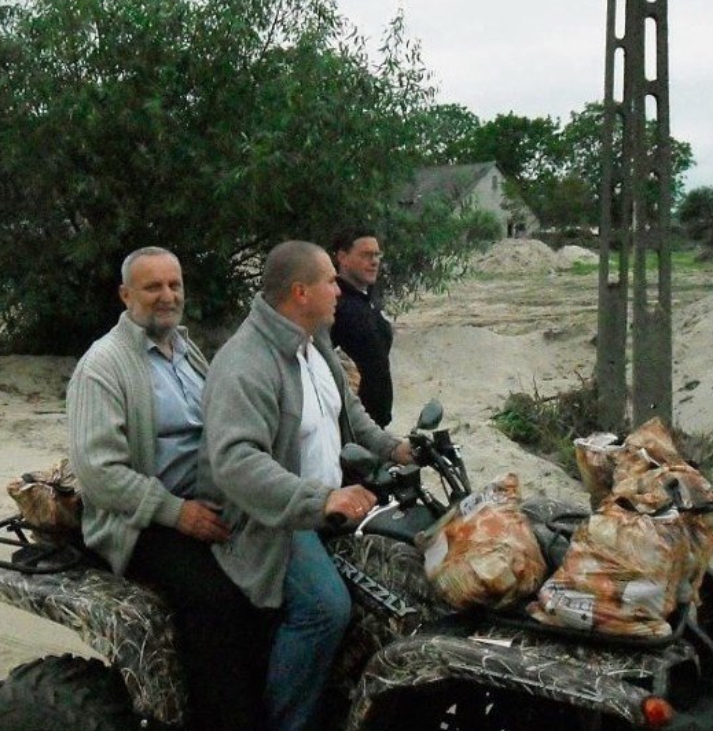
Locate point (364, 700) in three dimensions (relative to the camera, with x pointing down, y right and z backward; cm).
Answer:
(86, 2, -311)

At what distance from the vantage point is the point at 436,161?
48.3ft

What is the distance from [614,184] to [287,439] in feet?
25.7

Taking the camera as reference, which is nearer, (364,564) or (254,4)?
(364,564)

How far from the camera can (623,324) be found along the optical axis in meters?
10.7

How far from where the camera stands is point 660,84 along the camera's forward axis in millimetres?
9842

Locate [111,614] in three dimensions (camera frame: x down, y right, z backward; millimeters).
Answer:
(708, -695, -3440)

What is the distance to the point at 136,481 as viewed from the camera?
11.3 feet

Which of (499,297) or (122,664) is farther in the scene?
(499,297)

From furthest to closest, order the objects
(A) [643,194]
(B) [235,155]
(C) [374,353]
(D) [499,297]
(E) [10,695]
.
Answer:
1. (D) [499,297]
2. (B) [235,155]
3. (A) [643,194]
4. (C) [374,353]
5. (E) [10,695]

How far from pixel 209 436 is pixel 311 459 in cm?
33

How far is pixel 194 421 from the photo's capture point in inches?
146

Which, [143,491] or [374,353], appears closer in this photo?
[143,491]

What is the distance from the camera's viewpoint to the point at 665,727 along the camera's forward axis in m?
2.76

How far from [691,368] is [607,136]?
19.6 feet

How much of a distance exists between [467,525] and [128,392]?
1123mm

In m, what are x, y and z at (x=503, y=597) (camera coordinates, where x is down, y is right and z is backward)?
(0.58, 0.37, -3.02)

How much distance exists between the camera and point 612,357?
10.6 metres

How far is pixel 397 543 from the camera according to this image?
3.42 meters

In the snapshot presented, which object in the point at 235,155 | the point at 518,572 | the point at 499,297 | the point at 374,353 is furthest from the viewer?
the point at 499,297

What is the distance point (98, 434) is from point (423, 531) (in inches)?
38.4

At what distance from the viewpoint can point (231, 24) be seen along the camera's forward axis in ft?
43.4

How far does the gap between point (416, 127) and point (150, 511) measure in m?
11.0
